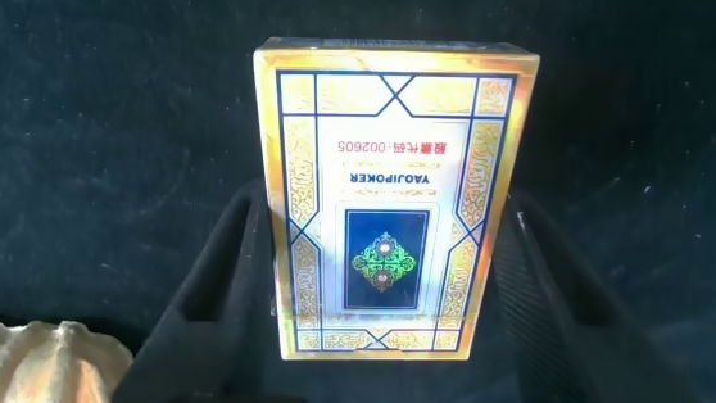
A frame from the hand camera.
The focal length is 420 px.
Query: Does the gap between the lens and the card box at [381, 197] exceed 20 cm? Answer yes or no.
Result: no
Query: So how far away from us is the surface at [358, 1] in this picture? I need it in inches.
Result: Around 3.6 in.
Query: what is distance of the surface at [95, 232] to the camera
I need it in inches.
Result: That's 4.7 in.
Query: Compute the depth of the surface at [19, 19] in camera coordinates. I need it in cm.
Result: Close to 9.1 cm.
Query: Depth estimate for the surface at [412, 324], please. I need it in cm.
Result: The camera is 13.6 cm from the surface at [412, 324].
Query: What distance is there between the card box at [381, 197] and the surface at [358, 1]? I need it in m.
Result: About 0.048 m.
